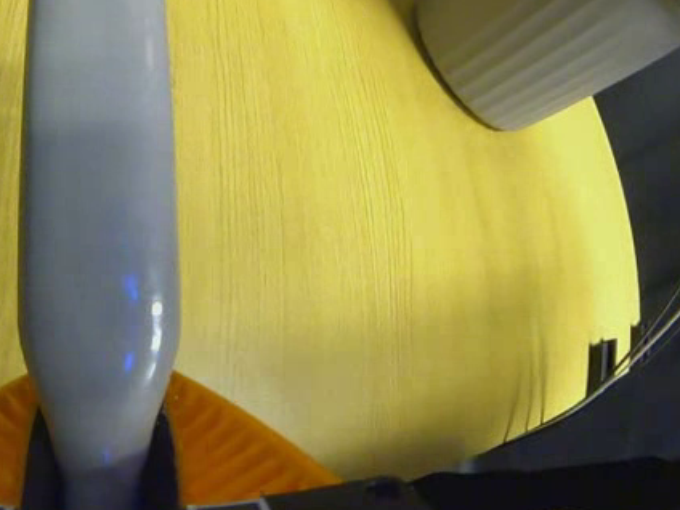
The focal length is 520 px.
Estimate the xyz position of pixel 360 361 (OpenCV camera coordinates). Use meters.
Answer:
(0.017, 0.074, 0.319)

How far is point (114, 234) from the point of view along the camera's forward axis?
10.3cm

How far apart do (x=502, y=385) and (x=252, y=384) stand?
239 mm

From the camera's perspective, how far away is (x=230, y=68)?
0.993ft

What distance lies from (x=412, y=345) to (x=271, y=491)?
257mm

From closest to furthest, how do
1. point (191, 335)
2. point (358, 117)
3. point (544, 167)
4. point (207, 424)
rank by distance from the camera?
point (207, 424)
point (191, 335)
point (358, 117)
point (544, 167)

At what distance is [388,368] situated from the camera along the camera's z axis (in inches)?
13.12

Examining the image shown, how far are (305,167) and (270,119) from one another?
0.135 ft

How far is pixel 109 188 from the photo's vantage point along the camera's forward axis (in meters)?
0.102

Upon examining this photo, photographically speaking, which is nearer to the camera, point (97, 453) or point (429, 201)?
point (97, 453)

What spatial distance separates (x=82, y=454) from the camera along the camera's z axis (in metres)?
0.102

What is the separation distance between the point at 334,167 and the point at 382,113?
7.9cm

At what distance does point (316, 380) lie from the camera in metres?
0.297

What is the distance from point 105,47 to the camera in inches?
4.00

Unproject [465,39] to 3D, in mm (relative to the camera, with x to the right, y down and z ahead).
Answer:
(125, -194, 408)

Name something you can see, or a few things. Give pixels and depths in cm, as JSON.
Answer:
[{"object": "grey broom", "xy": [100, 180], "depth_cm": 10.1}]

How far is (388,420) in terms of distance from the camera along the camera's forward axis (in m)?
0.327

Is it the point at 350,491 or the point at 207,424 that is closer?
the point at 350,491
